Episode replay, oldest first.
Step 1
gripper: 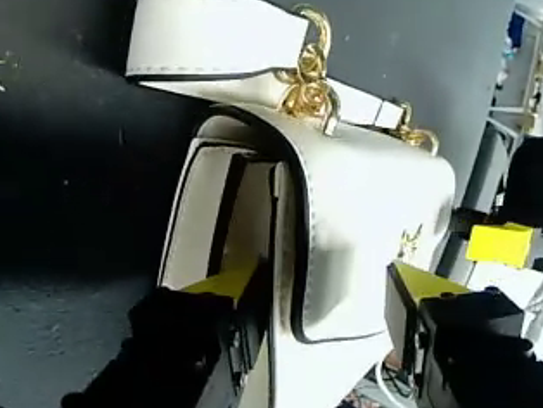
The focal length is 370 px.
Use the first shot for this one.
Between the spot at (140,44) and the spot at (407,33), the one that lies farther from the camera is the spot at (407,33).
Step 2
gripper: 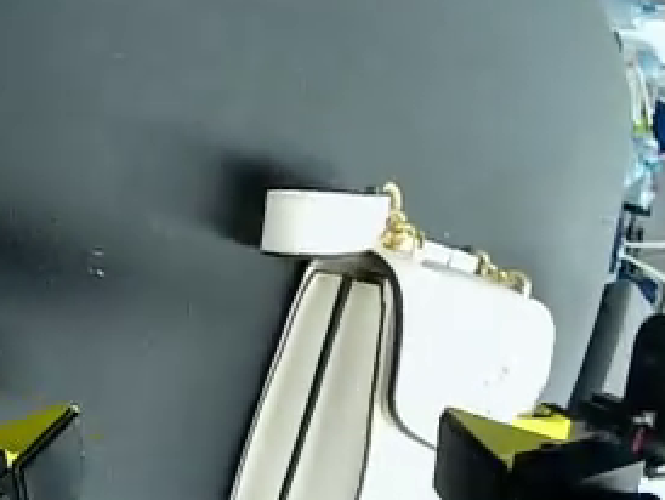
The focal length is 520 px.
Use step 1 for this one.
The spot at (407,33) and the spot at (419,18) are 2.3 cm apart.
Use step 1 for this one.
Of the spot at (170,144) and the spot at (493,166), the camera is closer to the spot at (170,144).
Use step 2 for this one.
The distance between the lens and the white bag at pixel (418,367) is 18.4 cm.
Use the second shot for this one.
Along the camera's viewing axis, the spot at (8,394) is 12.8 cm out.
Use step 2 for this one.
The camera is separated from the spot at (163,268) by 16.2 cm.
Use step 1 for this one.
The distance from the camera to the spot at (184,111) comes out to 11.5 cm.
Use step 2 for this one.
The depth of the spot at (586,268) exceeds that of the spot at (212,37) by 41.4 cm.
